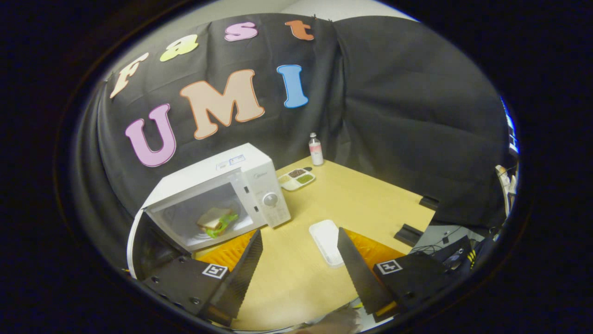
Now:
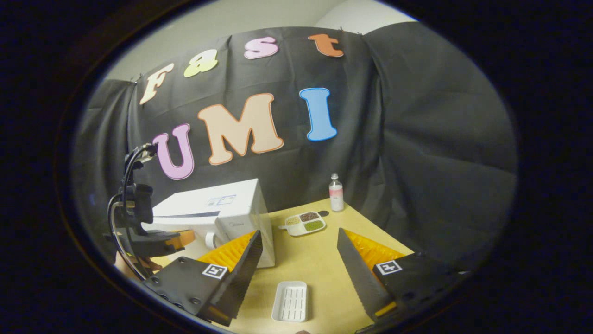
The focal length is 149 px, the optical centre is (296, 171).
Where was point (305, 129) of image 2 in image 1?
[282, 98]
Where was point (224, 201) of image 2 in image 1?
[235, 161]
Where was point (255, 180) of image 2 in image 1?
[248, 143]
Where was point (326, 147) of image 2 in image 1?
[300, 113]
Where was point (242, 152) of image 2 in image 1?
[226, 122]
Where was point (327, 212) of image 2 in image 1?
[310, 168]
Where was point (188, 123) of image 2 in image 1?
[168, 102]
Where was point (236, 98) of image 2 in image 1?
[219, 75]
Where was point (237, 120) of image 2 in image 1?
[221, 93]
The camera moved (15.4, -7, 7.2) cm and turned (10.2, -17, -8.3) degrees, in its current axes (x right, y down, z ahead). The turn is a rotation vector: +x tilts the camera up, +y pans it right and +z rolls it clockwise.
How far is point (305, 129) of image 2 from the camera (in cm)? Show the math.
In image 1: (282, 98)
Lens distortion: too large to triangulate
Depth by eye ~ 68.1 cm
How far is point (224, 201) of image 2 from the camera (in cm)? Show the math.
In image 1: (235, 161)
Lens distortion: too large to triangulate
Depth by eye ~ 37.5 cm
